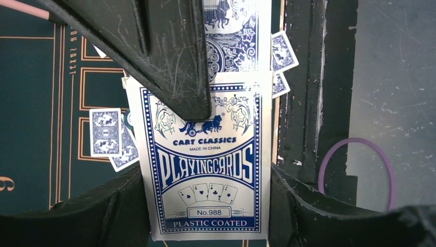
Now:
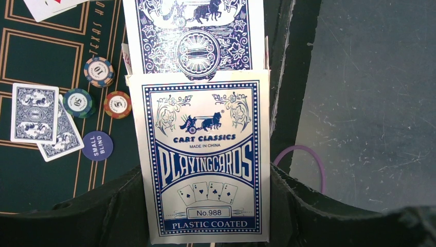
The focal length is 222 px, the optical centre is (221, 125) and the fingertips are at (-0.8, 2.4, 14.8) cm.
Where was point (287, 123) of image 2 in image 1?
[336, 116]
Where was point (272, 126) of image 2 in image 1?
[318, 121]
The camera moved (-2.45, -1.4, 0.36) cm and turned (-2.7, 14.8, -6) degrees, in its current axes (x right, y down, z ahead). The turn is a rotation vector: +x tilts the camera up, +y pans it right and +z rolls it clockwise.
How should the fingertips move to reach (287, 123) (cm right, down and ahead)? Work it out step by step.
In image 1: (336, 116)
Lens distortion: small
With the camera's turn undone = (336, 116) rotated by (2.7, -14.8, 6) degrees = (272, 115)
Shift in x = 272 - 287 = -15 px
Pixels from centre = 272 - 221 = 51 px
Depth = (focal length * move right - pixels from centre * move ahead) / shift = (222 * (-2.45) - 51 * 0.36) / (-15) = (-543.9 - 18.36) / (-15) = -562.26 / (-15) = 37.5 cm
Right of the camera = (x - centre x) * depth / focal length = (287 - 221) * 37.5 / 222 = 11.1 cm
Down from the camera = (y - centre y) * depth / focal length = (123 - 125) * 37.5 / 222 = -0.3 cm
From the fingertips = (right, down, depth) - fingertips = (11.1, -0.3, 37.5) - (-0.8, 2.4, 14.8) = (11.9, -2.7, 22.7) cm
Would closing now pinch that exact spot? no
